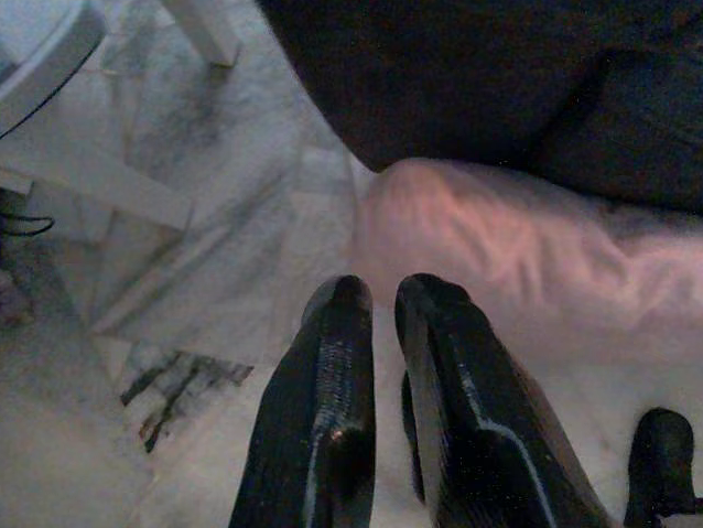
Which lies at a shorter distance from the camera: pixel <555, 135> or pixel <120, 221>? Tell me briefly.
Pixel <555, 135> is closer to the camera.
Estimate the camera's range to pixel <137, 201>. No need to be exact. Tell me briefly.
Roughly 0.57 m from the viewpoint.
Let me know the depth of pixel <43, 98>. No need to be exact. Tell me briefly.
Depth: 0.32 m.
